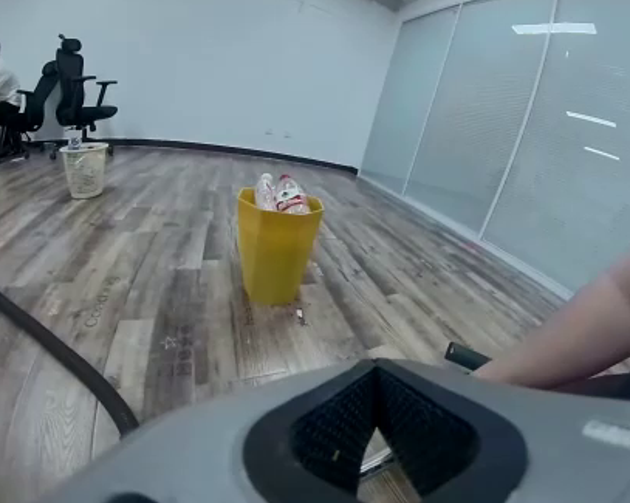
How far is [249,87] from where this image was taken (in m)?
2.67

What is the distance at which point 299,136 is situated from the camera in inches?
123.64

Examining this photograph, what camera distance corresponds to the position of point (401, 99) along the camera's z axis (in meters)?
2.53

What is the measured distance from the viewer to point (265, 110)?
2858 millimetres

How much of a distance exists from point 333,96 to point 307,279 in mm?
3081

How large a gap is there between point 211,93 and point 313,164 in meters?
1.67

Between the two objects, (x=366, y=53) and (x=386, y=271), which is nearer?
(x=386, y=271)

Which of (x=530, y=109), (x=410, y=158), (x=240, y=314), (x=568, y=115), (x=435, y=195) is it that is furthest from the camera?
(x=410, y=158)

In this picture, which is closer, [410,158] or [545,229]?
[545,229]

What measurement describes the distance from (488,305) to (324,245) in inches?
31.57

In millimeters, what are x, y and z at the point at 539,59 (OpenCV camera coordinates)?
(1629, -1541, 957)

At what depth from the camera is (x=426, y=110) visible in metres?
2.15

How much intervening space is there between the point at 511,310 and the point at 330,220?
1.09 metres

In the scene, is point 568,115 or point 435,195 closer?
point 568,115

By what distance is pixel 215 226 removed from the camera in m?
1.05

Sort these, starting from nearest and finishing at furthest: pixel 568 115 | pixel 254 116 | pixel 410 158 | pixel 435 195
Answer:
pixel 568 115 → pixel 435 195 → pixel 410 158 → pixel 254 116

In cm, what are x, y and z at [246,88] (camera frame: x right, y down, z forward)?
(-94.5, -202.9, 266.6)

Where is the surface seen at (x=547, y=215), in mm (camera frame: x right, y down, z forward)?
(1582, -254, 1118)

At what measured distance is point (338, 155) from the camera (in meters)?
3.38

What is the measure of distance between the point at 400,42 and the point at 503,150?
244.6 cm

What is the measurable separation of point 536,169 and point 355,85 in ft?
8.79

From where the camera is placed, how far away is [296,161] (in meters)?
3.30

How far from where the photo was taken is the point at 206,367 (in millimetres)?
470
